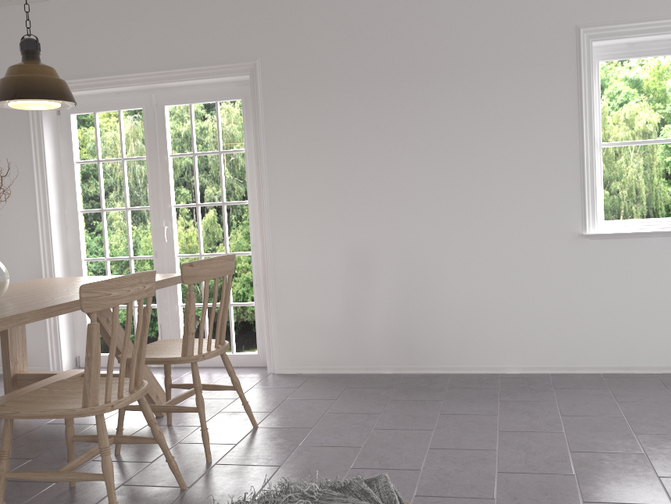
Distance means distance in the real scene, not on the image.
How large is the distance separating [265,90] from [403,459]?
262 cm

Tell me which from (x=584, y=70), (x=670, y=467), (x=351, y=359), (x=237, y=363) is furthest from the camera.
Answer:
(x=237, y=363)

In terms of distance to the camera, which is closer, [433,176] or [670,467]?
[670,467]

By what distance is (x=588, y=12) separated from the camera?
4.05 meters

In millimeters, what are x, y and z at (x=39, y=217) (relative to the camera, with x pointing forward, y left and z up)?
(5040, 2120, 247)

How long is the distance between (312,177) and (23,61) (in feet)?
5.87

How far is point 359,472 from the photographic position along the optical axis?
113 inches

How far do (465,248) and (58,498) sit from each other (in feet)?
8.71

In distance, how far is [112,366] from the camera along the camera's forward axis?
2.46 meters

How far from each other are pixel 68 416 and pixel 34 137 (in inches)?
126

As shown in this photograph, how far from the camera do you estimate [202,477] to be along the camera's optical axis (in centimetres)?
293

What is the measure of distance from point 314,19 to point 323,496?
142 inches

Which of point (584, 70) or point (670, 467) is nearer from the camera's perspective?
point (670, 467)

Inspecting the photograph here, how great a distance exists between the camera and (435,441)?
10.4ft

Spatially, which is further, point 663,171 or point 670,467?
point 663,171

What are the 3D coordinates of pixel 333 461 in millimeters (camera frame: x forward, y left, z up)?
(3009, 10, -908)

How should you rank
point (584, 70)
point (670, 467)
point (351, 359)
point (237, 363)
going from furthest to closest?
point (237, 363), point (351, 359), point (584, 70), point (670, 467)

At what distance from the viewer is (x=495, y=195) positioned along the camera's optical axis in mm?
4263

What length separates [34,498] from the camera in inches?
111

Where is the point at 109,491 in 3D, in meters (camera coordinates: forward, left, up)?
(2.38, 0.77, -0.81)

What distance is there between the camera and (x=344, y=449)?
3.15m

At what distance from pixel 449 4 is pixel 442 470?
2810mm

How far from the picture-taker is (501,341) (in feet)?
14.2
